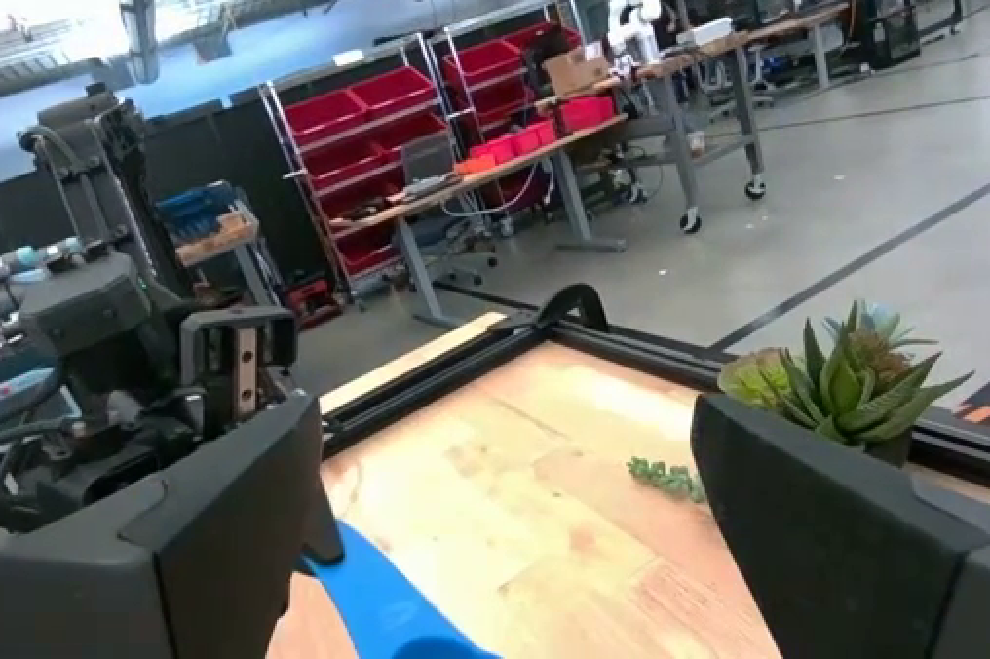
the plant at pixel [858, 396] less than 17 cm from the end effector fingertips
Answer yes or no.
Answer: no
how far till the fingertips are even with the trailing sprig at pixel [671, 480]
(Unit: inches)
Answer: 10.7
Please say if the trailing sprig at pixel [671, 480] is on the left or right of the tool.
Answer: right
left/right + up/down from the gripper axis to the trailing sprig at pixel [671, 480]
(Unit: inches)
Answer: right: 5.8, then down: 8.2
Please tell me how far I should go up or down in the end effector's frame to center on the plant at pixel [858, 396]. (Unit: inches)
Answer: down: 3.9
